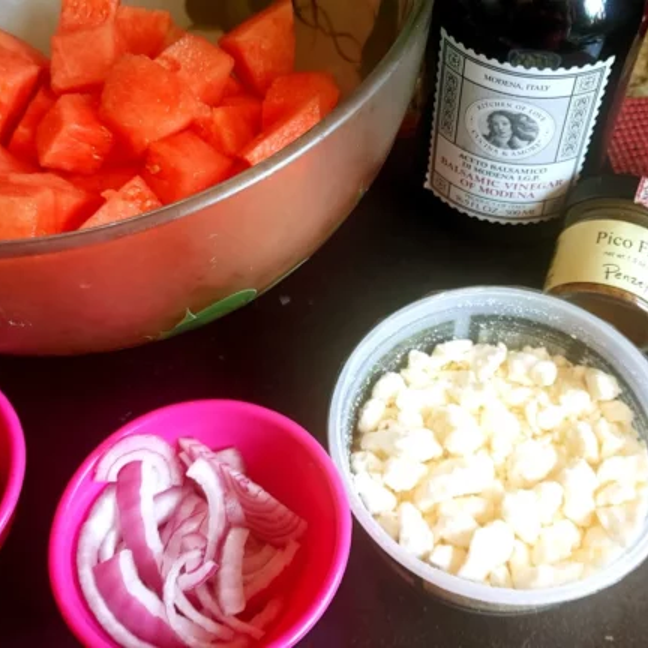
the chunk of watermelon @ column 147, row 102 grasp width: 3.5 cm
spatial distance the small spice jar @ column 621, row 254 to the clear plastic container @ column 515, row 333: 4.8 cm
the small spice jar depth: 45.2 cm
